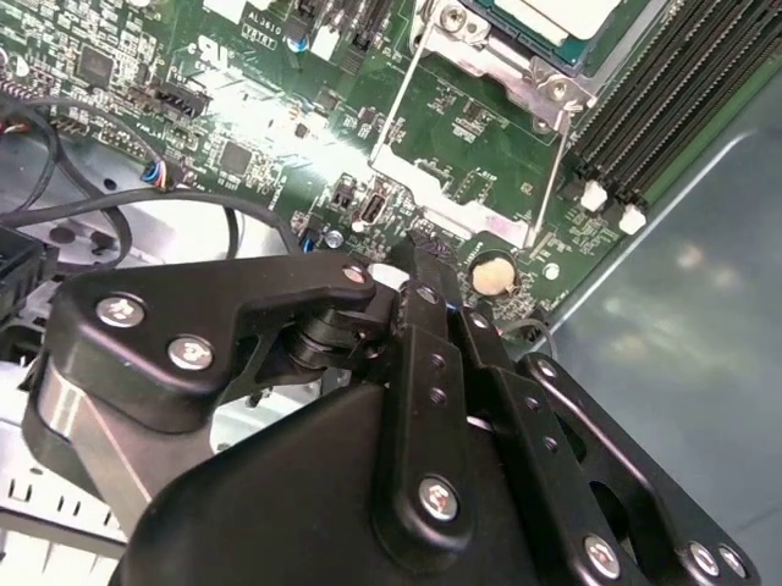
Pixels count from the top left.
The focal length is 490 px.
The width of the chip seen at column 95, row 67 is 12 mm.
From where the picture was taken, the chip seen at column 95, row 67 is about 180 mm away.
